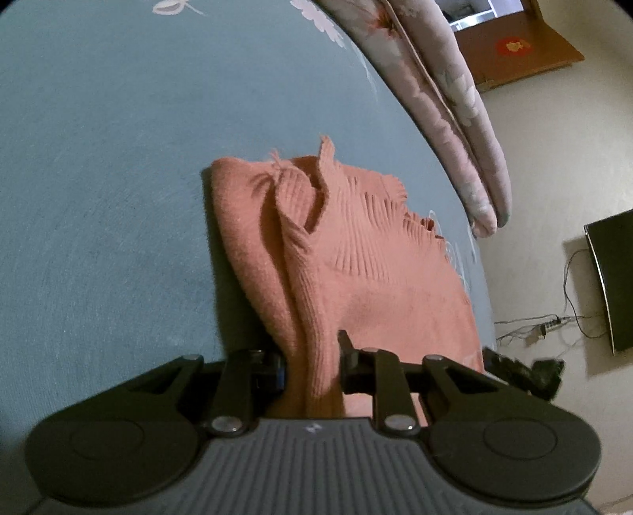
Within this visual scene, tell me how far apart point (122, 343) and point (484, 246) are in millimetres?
1825

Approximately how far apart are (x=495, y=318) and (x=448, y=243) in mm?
1215

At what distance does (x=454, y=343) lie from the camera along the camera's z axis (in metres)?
0.298

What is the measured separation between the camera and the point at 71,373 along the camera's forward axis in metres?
0.069

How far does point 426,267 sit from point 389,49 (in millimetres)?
471

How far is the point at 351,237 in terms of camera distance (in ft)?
0.578

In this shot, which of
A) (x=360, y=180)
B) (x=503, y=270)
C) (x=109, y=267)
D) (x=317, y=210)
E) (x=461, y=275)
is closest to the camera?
(x=109, y=267)

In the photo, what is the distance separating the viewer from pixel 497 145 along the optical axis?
0.705 meters

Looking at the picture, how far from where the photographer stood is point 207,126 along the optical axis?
0.140m

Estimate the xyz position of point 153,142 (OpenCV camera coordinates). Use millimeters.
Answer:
(-73, -58, 113)

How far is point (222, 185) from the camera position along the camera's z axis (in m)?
0.130

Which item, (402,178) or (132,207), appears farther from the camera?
(402,178)

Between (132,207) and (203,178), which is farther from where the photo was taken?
(203,178)

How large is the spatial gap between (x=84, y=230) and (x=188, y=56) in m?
0.127

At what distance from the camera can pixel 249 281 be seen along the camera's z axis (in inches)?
4.67

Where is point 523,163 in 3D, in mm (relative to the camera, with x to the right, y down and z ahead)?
(1359, -685, 1480)

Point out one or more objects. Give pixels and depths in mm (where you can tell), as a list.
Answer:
- wooden door (514, 47)
- salmon-pink knitted garment (356, 245): 179 mm
- dark flat screen (613, 281)
- blue-grey bed sheet (99, 178): 90 mm

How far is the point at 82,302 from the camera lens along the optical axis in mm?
79
